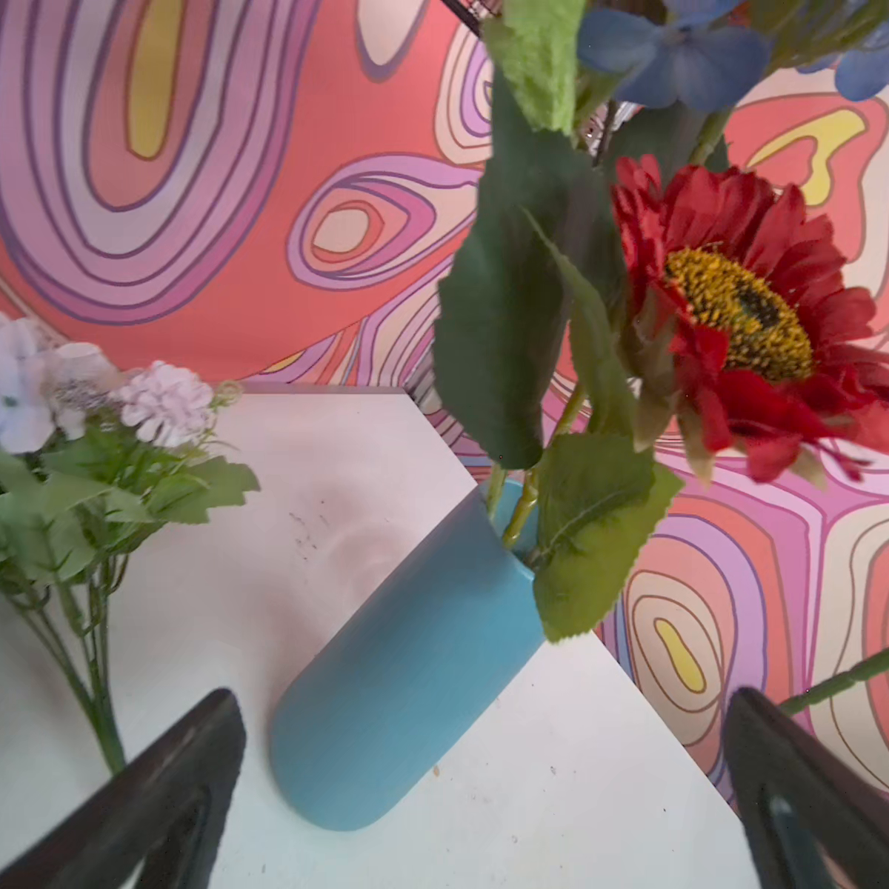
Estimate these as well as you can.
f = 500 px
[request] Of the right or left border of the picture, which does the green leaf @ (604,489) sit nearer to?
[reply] Right.
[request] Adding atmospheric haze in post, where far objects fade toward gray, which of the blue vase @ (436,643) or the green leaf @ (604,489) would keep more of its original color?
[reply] The green leaf.
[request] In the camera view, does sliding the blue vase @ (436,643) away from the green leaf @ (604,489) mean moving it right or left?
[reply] Left.
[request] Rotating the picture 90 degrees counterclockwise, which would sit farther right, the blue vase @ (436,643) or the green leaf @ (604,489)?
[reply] The blue vase.
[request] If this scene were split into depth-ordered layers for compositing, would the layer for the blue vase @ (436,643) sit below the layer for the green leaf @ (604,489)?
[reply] Yes.
